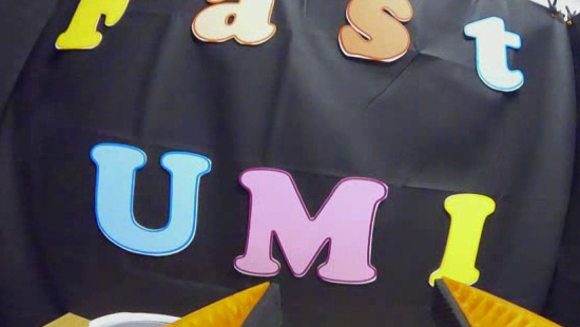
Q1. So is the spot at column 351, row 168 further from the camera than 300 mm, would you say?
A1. Yes

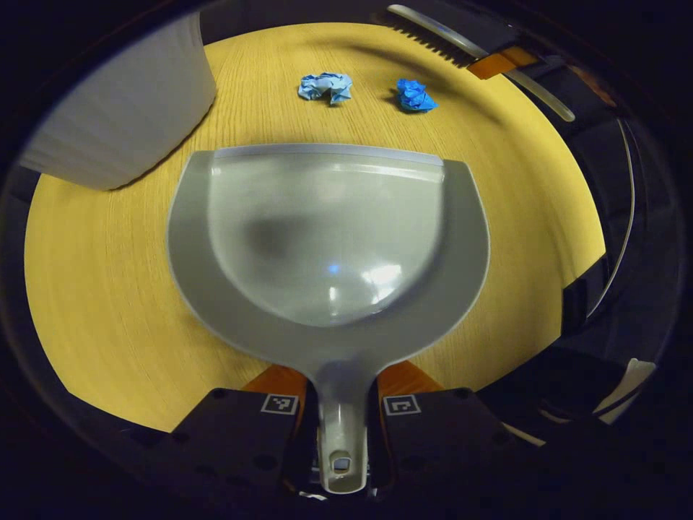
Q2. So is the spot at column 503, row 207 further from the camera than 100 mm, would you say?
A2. Yes

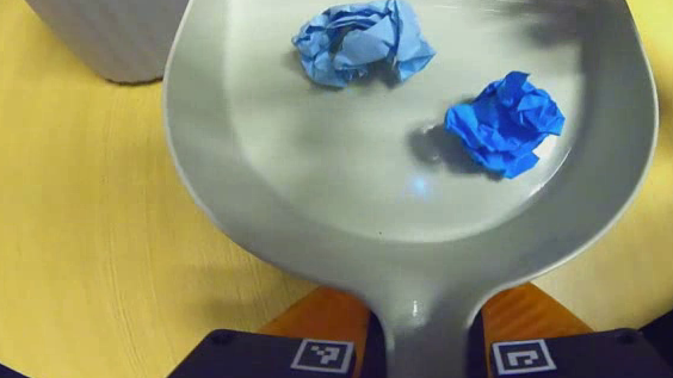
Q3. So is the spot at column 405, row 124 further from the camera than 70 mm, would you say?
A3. Yes

